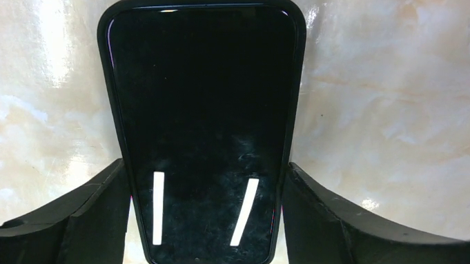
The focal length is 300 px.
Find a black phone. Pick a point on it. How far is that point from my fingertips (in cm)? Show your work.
Where the fingertips would meet: at (205, 169), depth ≈ 14.9 cm
Black phone: at (201, 52), depth ≈ 11.1 cm
Forward = object depth − fingertip depth = 11.1 − 14.9 = -3.8 cm
Right of the fingertips ≈ -0.1 cm
Down from the fingertips ≈ -4.9 cm
Distance = √(forward² + right² + down²) = √((-3.8)² + (-0.1)² + (-4.9)²) = 6.2 cm
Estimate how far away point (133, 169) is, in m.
0.140
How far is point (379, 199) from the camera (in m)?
0.161
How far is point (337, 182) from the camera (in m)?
0.156
